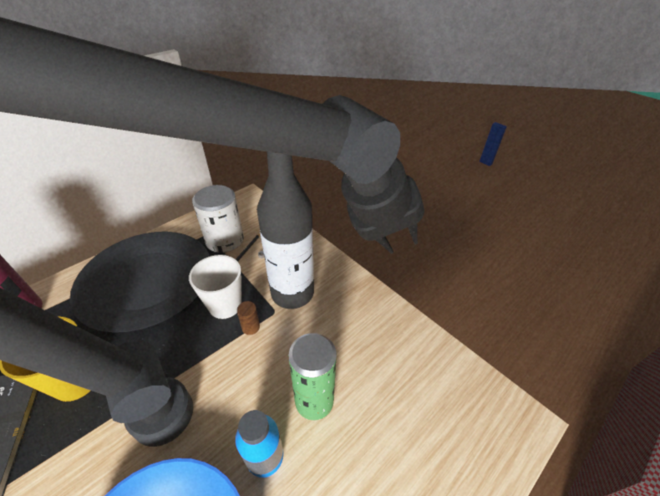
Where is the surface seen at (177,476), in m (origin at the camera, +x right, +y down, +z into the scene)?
(-0.172, 0.257, 0.402)

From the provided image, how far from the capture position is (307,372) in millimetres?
379

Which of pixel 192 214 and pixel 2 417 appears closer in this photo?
pixel 2 417

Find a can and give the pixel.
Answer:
(313, 375)

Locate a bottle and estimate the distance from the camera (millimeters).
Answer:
(286, 234), 478 millimeters

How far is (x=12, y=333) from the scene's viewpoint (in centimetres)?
26.3

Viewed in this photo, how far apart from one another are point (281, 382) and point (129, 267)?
366mm

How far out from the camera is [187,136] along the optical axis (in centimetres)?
23.7

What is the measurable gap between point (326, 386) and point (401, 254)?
1.444 metres

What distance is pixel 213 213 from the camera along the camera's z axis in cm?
61.5

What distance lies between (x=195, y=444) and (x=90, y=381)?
17.7 cm

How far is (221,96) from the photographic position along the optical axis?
0.759 ft

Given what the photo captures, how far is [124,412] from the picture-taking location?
37.2 cm

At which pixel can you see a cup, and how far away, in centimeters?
(215,279), 59.2 centimeters

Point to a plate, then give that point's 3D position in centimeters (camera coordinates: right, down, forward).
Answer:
(137, 282), at (-33.9, 6.0, 62.7)

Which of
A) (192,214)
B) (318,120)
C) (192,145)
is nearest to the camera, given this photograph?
(318,120)

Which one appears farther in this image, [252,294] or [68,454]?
[252,294]

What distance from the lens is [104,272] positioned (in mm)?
637

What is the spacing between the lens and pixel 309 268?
1.812 ft

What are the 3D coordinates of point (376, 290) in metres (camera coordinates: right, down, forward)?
(0.081, 0.075, 0.627)

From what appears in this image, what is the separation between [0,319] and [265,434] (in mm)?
245
